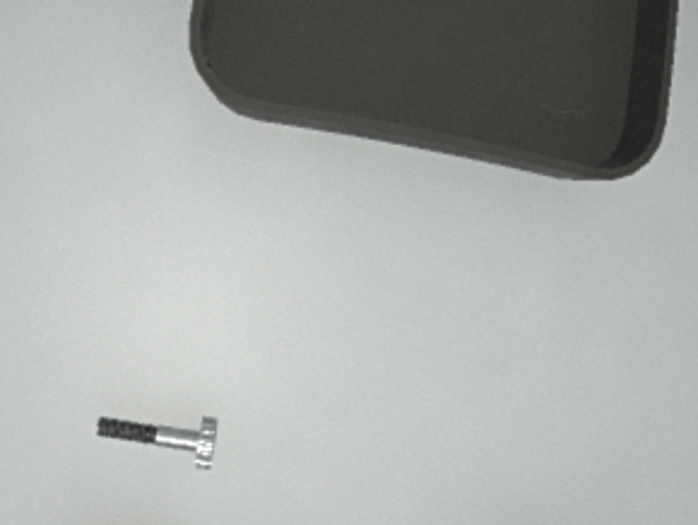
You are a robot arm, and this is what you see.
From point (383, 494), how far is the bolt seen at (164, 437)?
They're about 66 millimeters apart.
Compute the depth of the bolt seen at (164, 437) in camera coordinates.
182 millimeters.
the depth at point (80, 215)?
184 millimeters from the camera.
